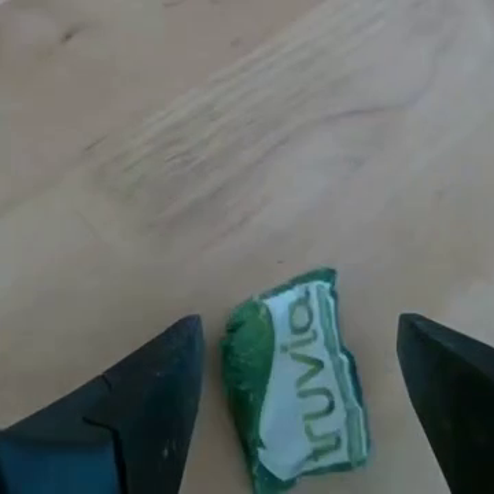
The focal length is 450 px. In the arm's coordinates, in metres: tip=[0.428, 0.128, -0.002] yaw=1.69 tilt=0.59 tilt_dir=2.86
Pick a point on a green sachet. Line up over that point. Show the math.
Green sachet: pixel (294, 390)
Where the gripper would land: (297, 329)
Error right in the image ≈ -0.004 m
Error up in the image ≈ -0.014 m
Image right, in the arm's axes = (cos(yaw), sin(yaw)) = (cos(1.69), sin(1.69)) = (-0.119, 0.993)
Image up, in the arm's axes = (-sin(yaw), cos(yaw)) = (-0.993, -0.119)
Move = error right * image right + error up * image up = -0.004 * (-0.119, 0.993) + (-0.014) * (-0.993, -0.119) = (0.014, -0.002) m
Target = tip + move = (0.428, 0.128) + (0.014, -0.002) = (0.442, 0.126) m
Distance to move = sqrt(0.014^2 + (-0.002)^2) = 0.014 m
Lined up before moving (within 0.02 m)? 0.014 < 0.02, so yes
